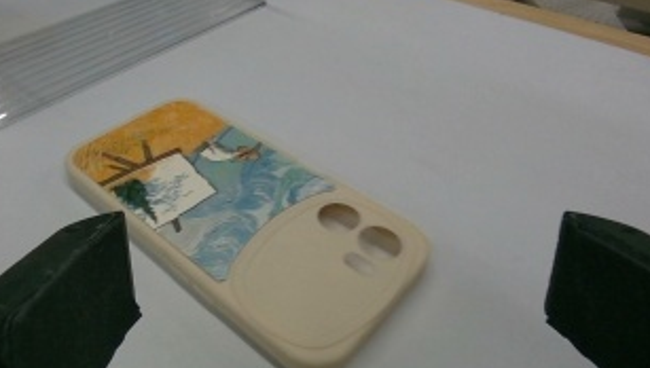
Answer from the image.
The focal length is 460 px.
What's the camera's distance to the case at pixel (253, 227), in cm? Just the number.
19.3
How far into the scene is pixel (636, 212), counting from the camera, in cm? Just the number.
23.0
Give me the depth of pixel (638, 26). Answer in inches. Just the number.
68.3
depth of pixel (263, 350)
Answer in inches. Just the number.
6.5
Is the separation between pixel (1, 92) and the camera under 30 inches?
Yes.
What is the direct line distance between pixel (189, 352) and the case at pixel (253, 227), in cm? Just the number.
5.6
